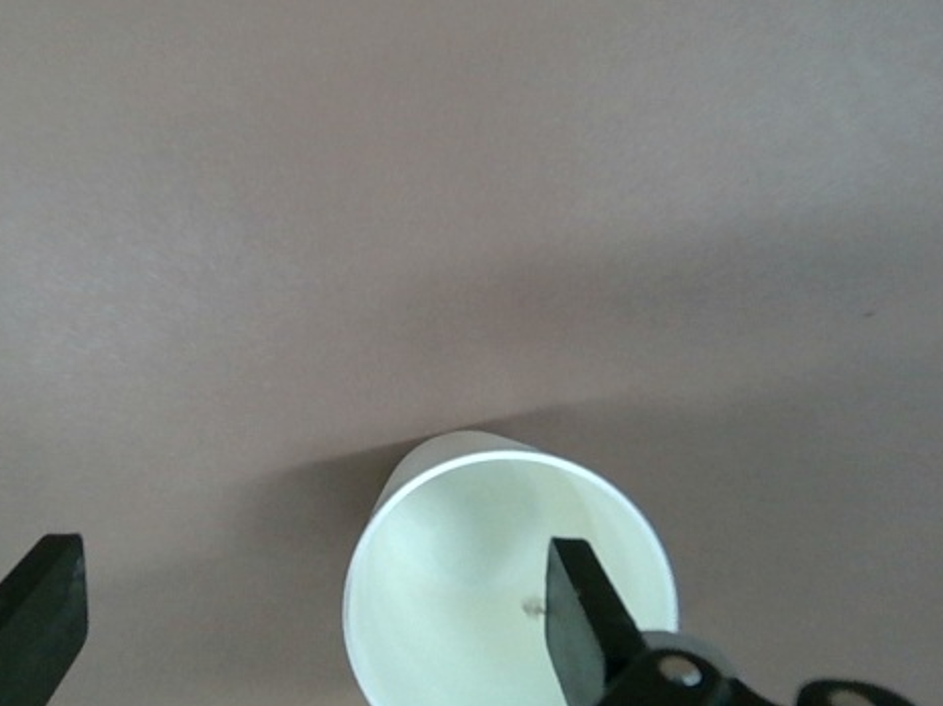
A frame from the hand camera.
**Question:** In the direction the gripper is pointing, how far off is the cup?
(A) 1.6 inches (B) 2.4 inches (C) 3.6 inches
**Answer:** C

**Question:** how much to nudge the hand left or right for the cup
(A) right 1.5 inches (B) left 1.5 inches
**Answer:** A

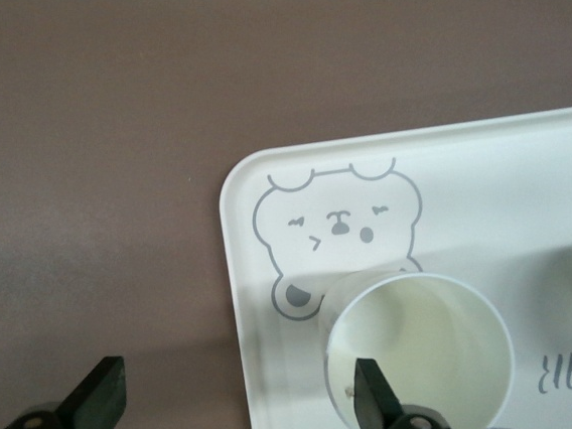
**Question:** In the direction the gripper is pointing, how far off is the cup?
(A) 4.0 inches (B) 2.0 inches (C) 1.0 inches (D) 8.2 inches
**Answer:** B

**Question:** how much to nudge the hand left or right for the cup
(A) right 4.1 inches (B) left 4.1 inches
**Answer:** A

